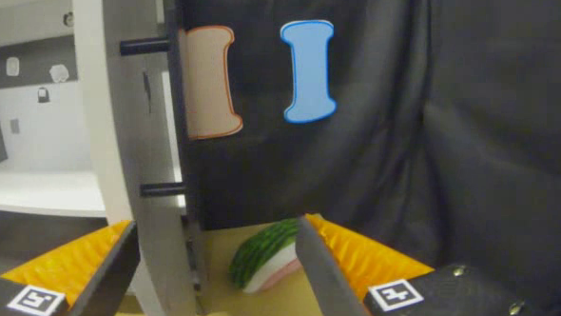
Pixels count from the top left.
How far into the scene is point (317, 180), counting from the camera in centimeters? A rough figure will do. 91 cm
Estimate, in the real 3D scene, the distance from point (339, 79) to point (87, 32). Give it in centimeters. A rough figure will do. 75 cm
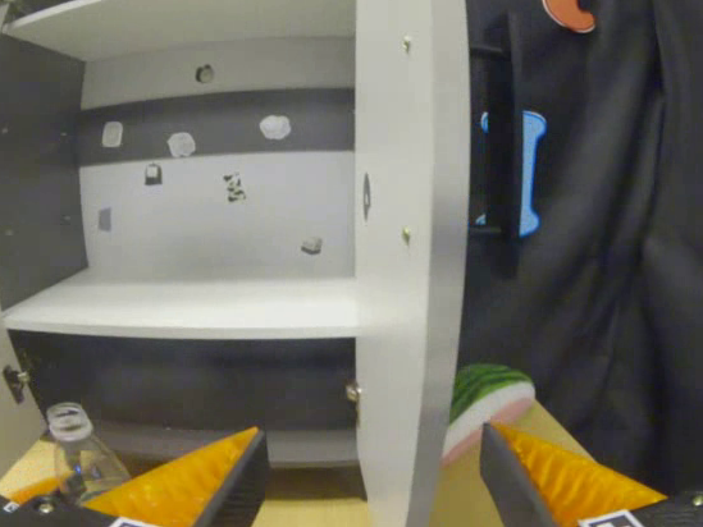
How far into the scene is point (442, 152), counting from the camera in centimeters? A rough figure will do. 14 cm
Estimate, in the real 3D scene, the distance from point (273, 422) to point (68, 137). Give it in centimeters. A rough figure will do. 65 cm
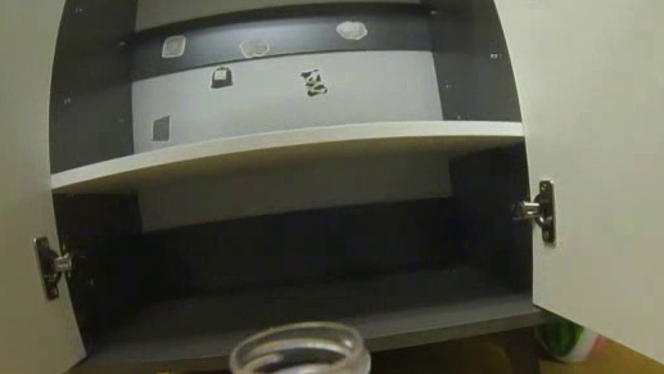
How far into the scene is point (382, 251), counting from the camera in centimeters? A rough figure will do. 61 cm
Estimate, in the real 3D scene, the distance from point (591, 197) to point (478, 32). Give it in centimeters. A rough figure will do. 31 cm
